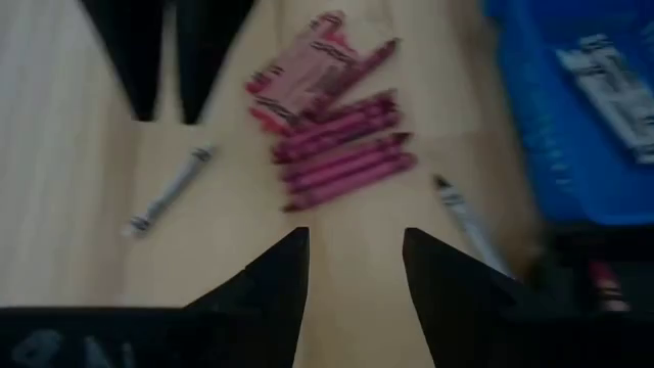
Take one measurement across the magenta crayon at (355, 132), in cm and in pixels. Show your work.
Physical size ≈ 9.1 cm
Opposite edges: (273, 160), (401, 117)
Apparent size = √((401 - 273)² + (160 - 117)²) = 135 px
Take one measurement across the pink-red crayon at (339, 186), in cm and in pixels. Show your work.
Physical size ≈ 9.1 cm
Opposite edges: (283, 208), (415, 158)
Apparent size = √((415 - 283)² + (208 - 158)²) = 141 px
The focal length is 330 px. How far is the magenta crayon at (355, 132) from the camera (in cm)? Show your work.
Depth = focal length × physical size / apparent size = 330 × 9.1 / 135 = 22.2 cm
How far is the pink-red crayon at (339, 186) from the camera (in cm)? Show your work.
Depth = focal length × physical size / apparent size = 330 × 9.1 / 141 = 21.3 cm
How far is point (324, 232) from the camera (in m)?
0.207
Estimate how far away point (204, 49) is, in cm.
14.1
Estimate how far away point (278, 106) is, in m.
0.232
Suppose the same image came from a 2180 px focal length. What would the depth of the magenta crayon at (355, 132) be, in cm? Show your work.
Depth = focal length × physical size / apparent size = 2180 × 9.1 / 135 = 146.9 cm
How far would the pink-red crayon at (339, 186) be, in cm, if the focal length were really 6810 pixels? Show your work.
Depth = focal length × physical size / apparent size = 6810 × 9.1 / 141 = 439.5 cm
